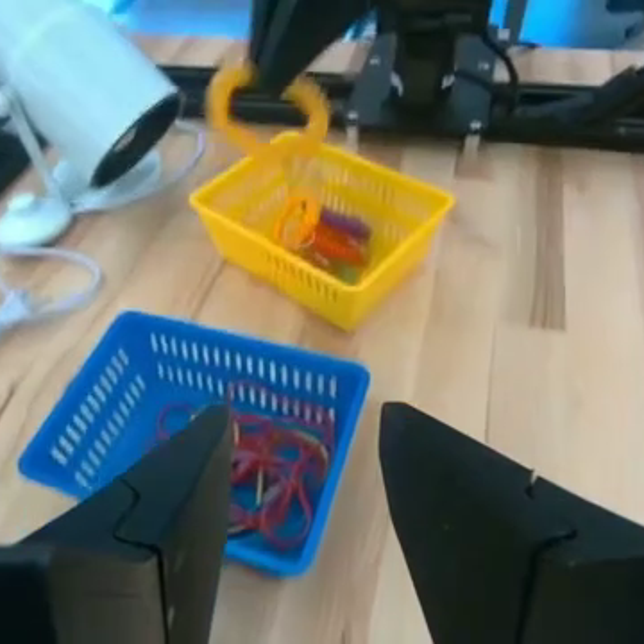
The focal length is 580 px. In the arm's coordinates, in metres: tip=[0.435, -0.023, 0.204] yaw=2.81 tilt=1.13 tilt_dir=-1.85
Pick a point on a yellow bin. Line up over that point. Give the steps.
Yellow bin: at (401, 204)
Going straight down, the gripper lands: below the picture
Error right in the picture ≈ 0.075 m
Error up in the picture ≈ 0.291 m
Picture right, in the arm's axes = (cos(yaw), sin(yaw)) = (cos(2.81), sin(2.81)) = (-0.946, 0.326)
Picture up, in the arm's axes = (-sin(yaw), cos(yaw)) = (-0.326, -0.946)
Move = error right × picture right + error up × picture up = 0.075 × (-0.946, 0.326) + 0.291 × (-0.326, -0.946) = (-0.166, -0.251) m
Target = tip + move = (0.435, -0.023) + (-0.166, -0.251) = (0.269, -0.274) m
Distance to move = √((-0.166)² + (-0.251)²) = 0.301 m
Lined up before moving (within 0.02 m)? 0.301 ≥ 0.02, so no
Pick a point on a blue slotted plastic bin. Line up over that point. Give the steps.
Blue slotted plastic bin: at (161, 364)
Going straight down, the gripper lands: below the picture
Error right in the picture ≈ -0.091 m
Error up in the picture ≈ 0.176 m
Picture right, in the arm's axes = (cos(yaw), sin(yaw)) = (cos(2.81), sin(2.81)) = (-0.946, 0.326)
Picture up, in the arm's axes = (-sin(yaw), cos(yaw)) = (-0.326, -0.946)
Move = error right × picture right + error up × picture up = -0.091 × (-0.946, 0.326) + 0.176 × (-0.326, -0.946) = (0.029, -0.196) m
Target = tip + move = (0.435, -0.023) + (0.029, -0.196) = (0.464, -0.219) m
Distance to move = √(0.029² + (-0.196)²) = 0.198 m
Lined up before moving (within 0.02 m)? 0.198 ≥ 0.02, so no
